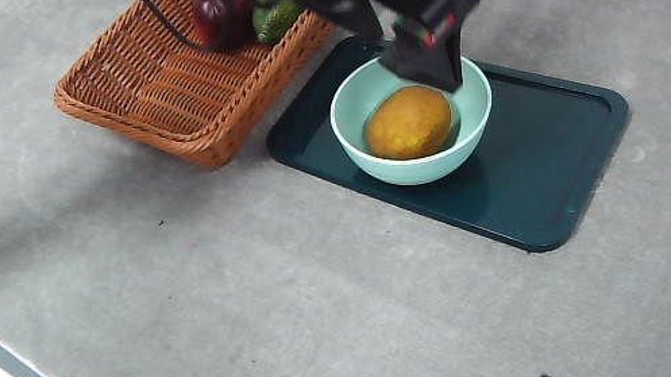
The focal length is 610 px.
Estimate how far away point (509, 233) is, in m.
0.443
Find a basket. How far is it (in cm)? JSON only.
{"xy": [191, 103], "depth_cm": 58.5}
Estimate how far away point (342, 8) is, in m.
0.409
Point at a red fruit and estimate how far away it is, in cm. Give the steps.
Position in the image: (213, 19)
Endpoints: (193, 14), (250, 14)
Apparent size = 250 − 193 = 57 px
Real size ≈ 5.3 cm
Distance = focal length × real size ÷ apparent size = 610 × 5.3 ÷ 57 = 56.7 cm
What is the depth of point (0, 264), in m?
0.537
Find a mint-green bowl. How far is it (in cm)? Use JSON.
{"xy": [370, 84], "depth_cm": 49.4}
